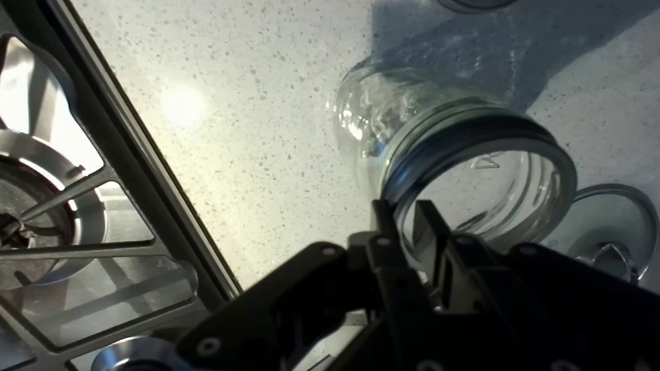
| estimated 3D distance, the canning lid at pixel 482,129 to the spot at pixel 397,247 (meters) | 0.069 |
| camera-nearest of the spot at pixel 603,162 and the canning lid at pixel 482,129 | canning lid at pixel 482,129 |
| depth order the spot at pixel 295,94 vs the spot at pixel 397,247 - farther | spot at pixel 295,94 |
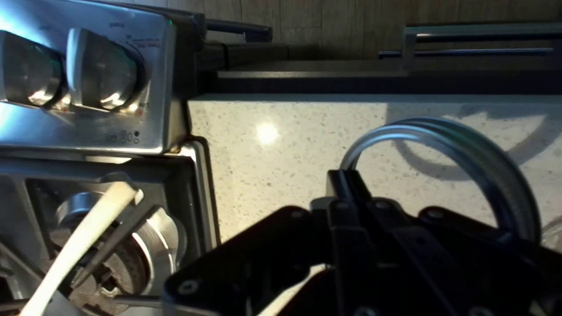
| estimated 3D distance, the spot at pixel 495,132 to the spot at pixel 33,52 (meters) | 0.343 |
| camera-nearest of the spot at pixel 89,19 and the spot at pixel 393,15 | spot at pixel 89,19 |
